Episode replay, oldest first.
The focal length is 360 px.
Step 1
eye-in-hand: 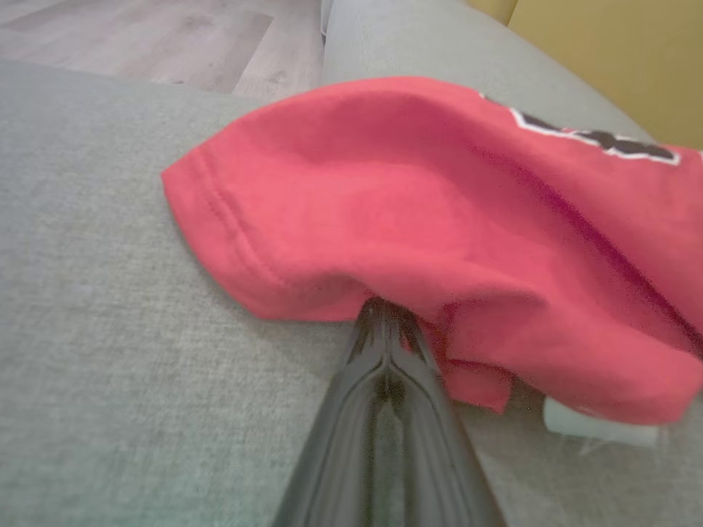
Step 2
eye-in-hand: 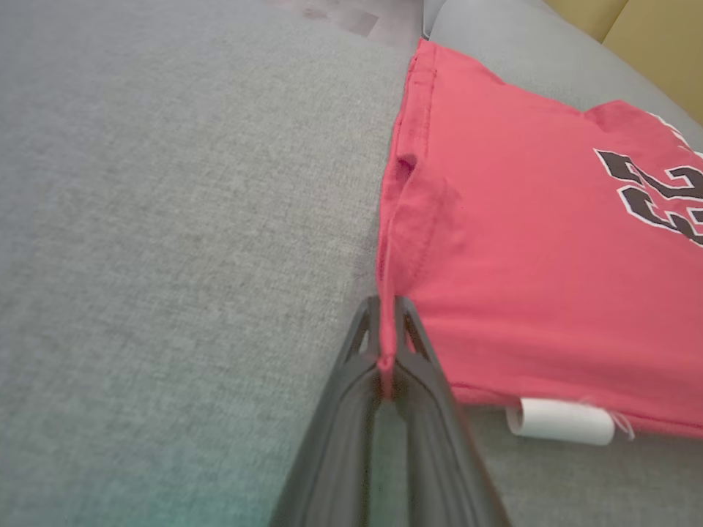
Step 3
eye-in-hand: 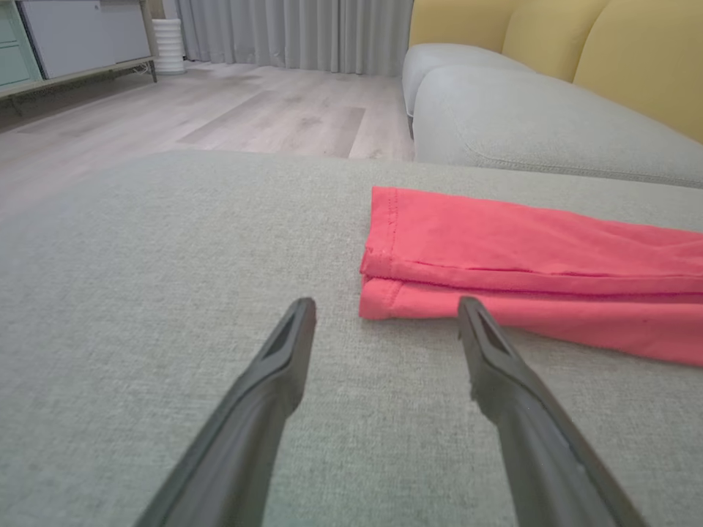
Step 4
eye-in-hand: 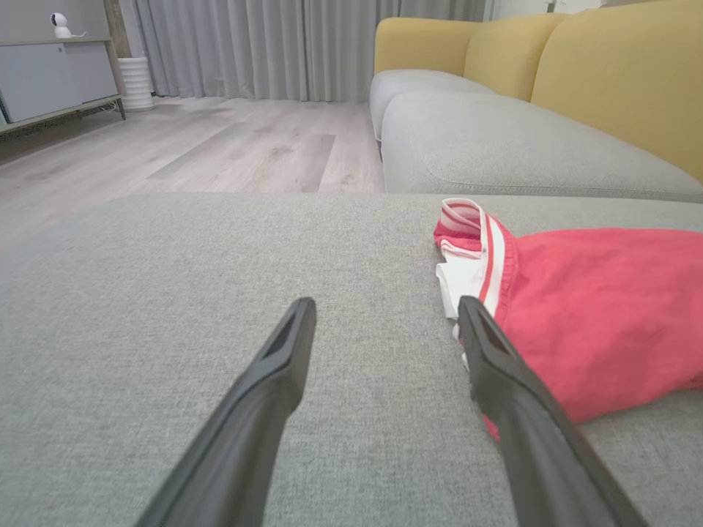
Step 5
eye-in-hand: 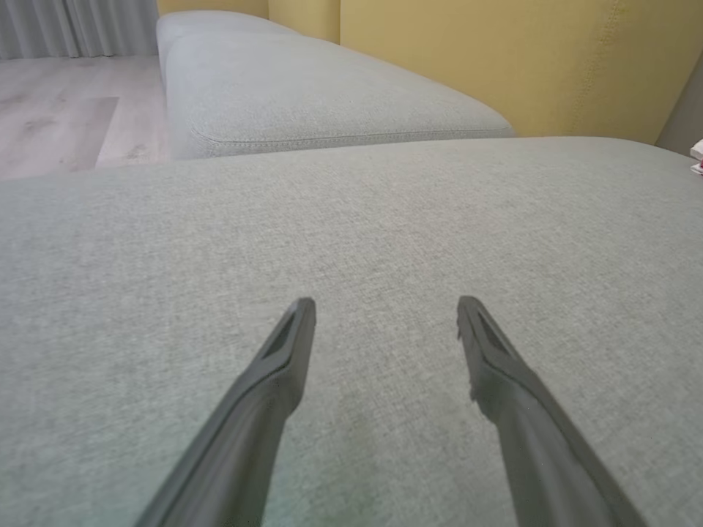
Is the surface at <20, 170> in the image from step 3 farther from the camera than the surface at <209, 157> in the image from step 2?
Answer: yes
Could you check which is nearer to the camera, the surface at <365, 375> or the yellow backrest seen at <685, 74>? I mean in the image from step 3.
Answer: surface at <365, 375>
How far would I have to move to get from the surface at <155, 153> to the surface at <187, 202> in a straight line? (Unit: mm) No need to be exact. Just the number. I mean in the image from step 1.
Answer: 56
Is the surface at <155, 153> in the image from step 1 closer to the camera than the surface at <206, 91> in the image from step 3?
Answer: yes
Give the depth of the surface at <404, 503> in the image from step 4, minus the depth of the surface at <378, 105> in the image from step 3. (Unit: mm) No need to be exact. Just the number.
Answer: -2187
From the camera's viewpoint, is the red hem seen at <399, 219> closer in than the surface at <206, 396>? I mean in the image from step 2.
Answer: no
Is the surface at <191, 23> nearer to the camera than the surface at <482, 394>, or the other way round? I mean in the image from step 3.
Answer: surface at <482, 394>
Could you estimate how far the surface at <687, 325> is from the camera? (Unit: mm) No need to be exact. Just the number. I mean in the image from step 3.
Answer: 155
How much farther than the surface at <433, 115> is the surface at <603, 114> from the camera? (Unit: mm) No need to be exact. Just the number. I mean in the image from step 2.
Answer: 84
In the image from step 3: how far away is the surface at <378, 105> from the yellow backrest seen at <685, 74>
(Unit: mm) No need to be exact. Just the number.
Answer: 1742
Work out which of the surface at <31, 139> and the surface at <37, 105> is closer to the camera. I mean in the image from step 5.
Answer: surface at <31, 139>
